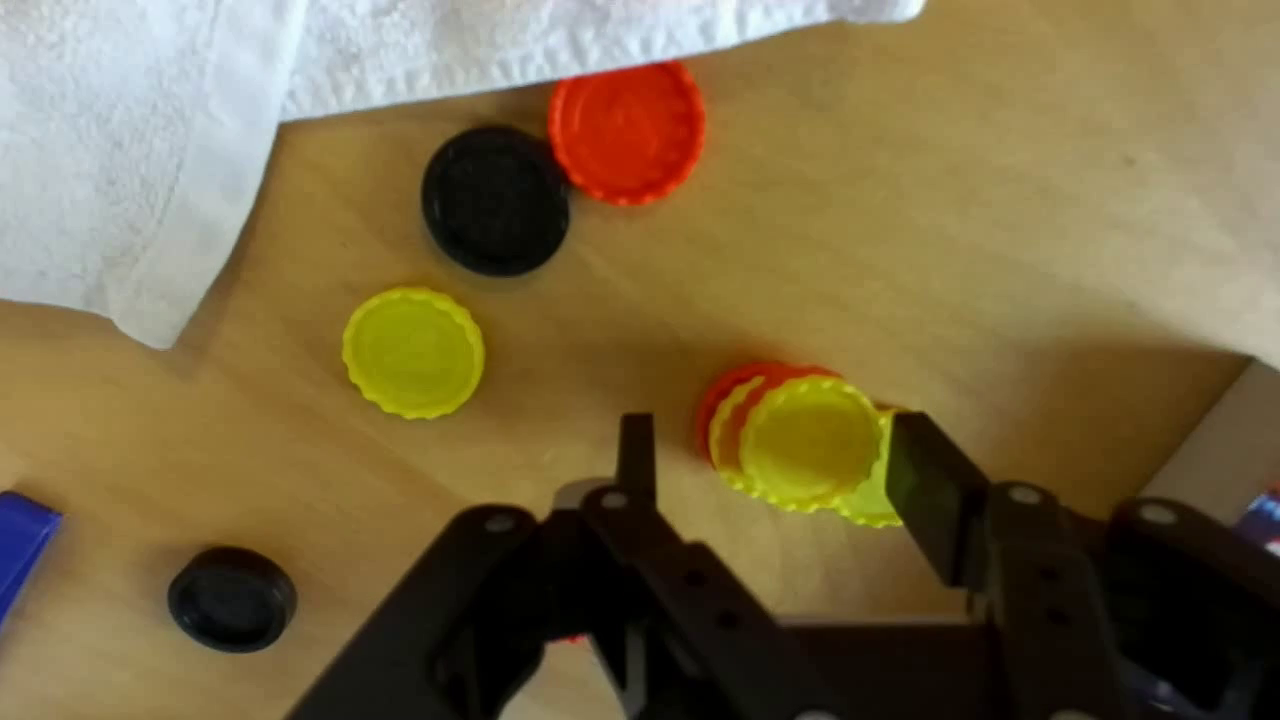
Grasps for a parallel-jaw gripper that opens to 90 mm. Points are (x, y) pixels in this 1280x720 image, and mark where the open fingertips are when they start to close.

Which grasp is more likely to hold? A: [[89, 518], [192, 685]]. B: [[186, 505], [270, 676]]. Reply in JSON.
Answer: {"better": "B", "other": "misses"}

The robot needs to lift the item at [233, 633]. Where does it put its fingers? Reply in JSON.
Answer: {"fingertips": [[145, 544], [323, 641]]}

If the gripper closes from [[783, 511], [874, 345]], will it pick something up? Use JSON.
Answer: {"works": true}

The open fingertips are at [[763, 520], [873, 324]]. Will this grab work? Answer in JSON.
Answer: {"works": true}

